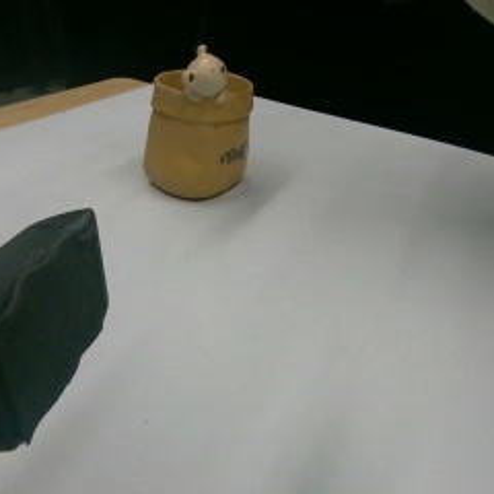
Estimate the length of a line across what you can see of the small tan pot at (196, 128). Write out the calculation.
True size ≈ 7.2 cm
Edges: (149, 131), (247, 140)
Size in the image = √((247 - 149)² + (140 - 131)²) = 98 px
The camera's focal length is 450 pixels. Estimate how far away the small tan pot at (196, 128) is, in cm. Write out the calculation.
Depth = focal length · true size / size in the image = 450 · 7.2 / 98 = 33.1 cm
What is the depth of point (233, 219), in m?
0.326
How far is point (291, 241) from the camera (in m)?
0.312
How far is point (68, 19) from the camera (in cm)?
130.3
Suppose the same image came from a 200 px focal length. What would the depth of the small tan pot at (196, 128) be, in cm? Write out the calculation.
Depth = focal length · true size / size in the image = 200 · 7.2 / 98 = 14.7 cm
